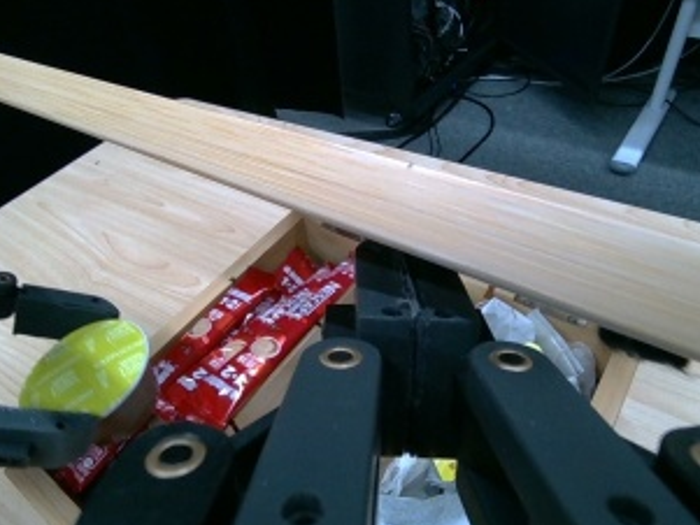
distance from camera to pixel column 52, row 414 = 0.6 ft
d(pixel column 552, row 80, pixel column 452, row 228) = 6.6 ft
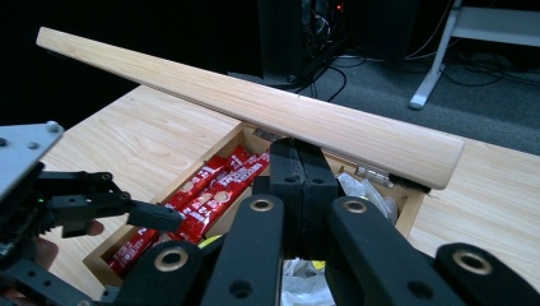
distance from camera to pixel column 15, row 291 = 0.5 ft
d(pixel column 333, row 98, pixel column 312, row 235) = 5.2 ft
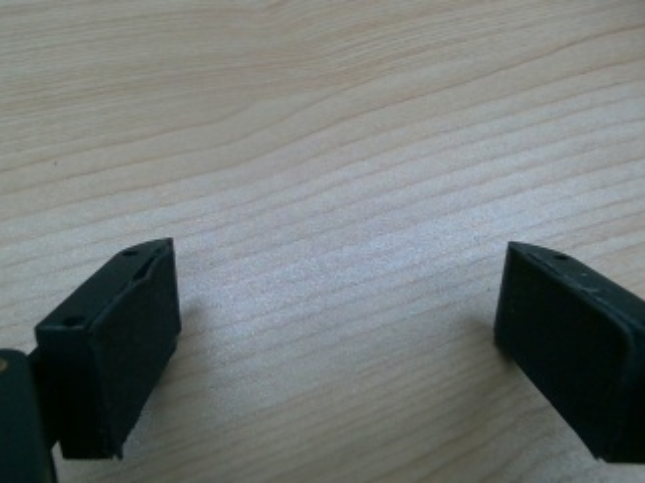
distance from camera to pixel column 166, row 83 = 0.5 ft
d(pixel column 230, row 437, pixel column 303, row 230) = 0.2 ft
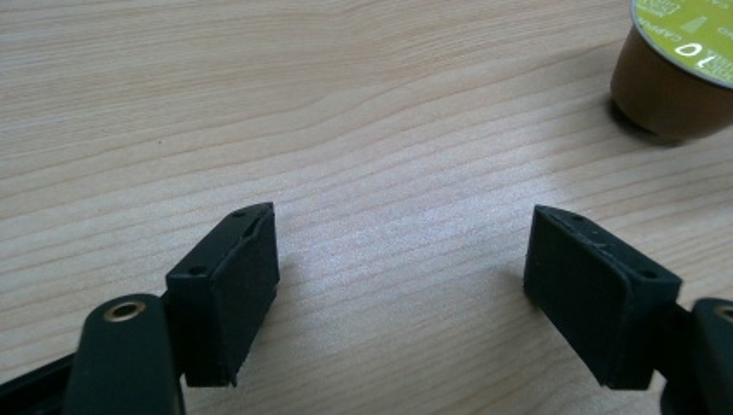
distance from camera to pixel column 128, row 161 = 0.4 ft
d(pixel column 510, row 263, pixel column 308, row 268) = 0.2 ft
